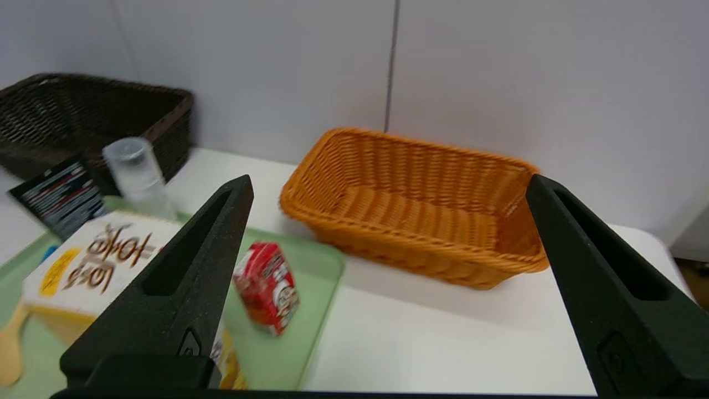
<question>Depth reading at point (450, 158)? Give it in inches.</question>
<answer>Depth: 19.3 inches.</answer>
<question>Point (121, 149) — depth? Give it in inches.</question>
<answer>The camera is 13.7 inches from point (121, 149).</answer>
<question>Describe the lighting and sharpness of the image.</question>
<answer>Dim indoor lighting, slightly soft focus</answer>
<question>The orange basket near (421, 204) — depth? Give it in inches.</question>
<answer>Roughly 20.5 inches.</answer>
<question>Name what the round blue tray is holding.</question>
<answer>The tray is green and rectangular, not round and blue</answer>
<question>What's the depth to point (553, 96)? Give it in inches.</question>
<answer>Its depth is about 16.8 inches.</answer>
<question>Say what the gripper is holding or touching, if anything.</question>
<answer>Nothing clearly held</answer>
